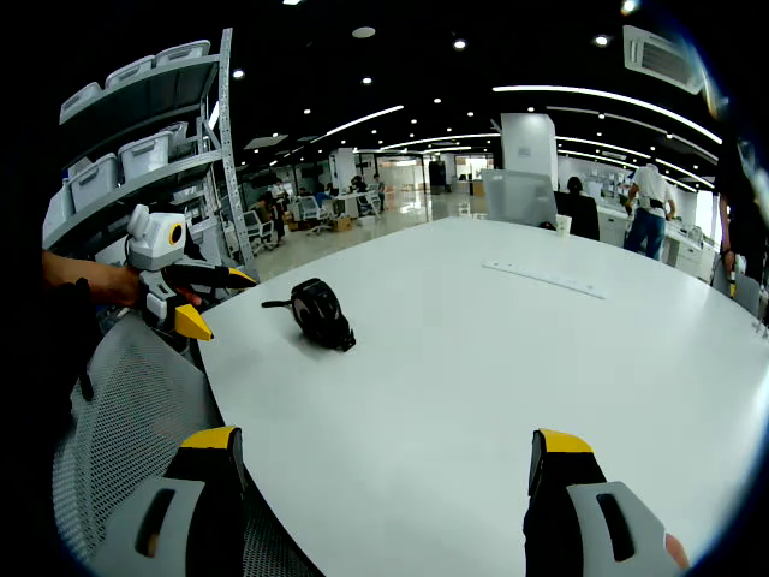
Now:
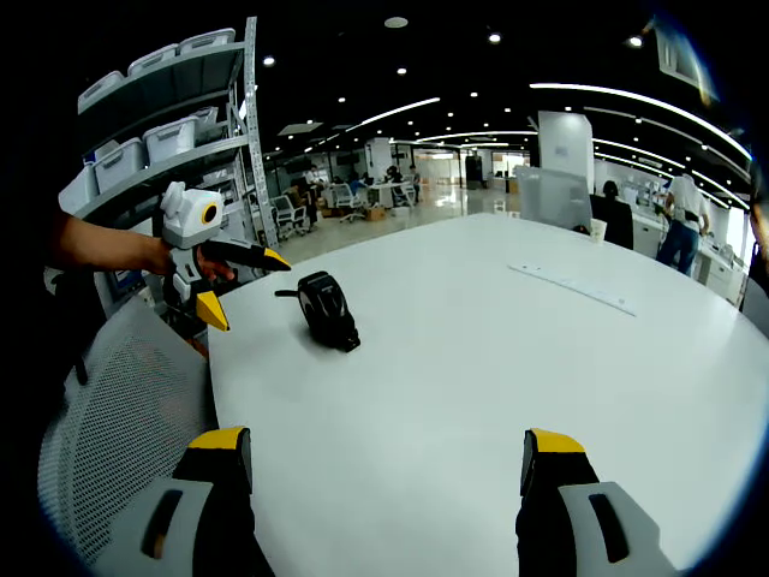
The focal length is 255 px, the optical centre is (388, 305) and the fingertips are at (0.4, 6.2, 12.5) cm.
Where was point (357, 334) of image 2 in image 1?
[353, 334]
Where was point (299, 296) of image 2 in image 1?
[293, 303]
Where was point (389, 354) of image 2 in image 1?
[384, 351]
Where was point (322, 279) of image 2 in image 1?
[316, 285]
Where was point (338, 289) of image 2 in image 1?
[331, 293]
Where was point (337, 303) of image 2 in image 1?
[332, 306]
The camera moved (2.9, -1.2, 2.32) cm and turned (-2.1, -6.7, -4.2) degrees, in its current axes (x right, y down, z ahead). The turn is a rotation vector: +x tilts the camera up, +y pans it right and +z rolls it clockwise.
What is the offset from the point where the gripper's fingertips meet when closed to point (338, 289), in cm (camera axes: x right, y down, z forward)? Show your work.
Same point in image 1: (331, 293)
Lens distortion: small
With the camera's turn undone = (331, 293) rotated by (2.1, 6.7, 4.2) degrees = (363, 281)
Disparity in x = 363 − 338 = 25 px
Pixels from centre = 363 − 388 = -25 px
Depth = (focal length × move right − pixels from centre × move ahead) / disparity = (255 × 2.9 − (-25) × 2.32) / 25 = (739.5 − (-58)) / 25 = 797.5 / 25 = 31.9 cm
Right of the camera = (x − centre x) × depth / focal length = (338 − 388) × 31.9 / 255 = -6.3 cm
Down from the camera = (y − centre y) × depth / focal length = (289 − 305) × 31.9 / 255 = -2.0 cm
From the fingertips = (right, down, depth) − fingertips = (-6.3, -2.0, 31.9) − (0.4, 6.2, 12.5) = (-6.7, -8.2, 19.4) cm
Between the fingers? no
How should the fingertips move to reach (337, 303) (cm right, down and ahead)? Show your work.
Same point in image 1: (332, 306)
Lens distortion: small
With the camera's turn undone = (332, 306) rotated by (2.1, 6.7, 4.2) degrees = (363, 294)
Disparity in x = 363 − 337 = 26 px
Pixels from centre = 363 − 388 = -25 px
Depth = (focal length × move right − pixels from centre × move ahead) / disparity = (255 × 2.9 − (-25) × 2.32) / 26 = (739.5 − (-58)) / 26 = 797.5 / 26 = 30.7 cm
Right of the camera = (x − centre x) × depth / focal length = (337 − 388) × 30.7 / 255 = -6.1 cm
Down from the camera = (y − centre y) × depth / focal length = (303 − 305) × 30.7 / 255 = -0.2 cm
From the fingertips = (right, down, depth) − fingertips = (-6.1, -0.2, 30.7) − (0.4, 6.2, 12.5) = (-6.5, -6.4, 18.2) cm
Between the fingers? no
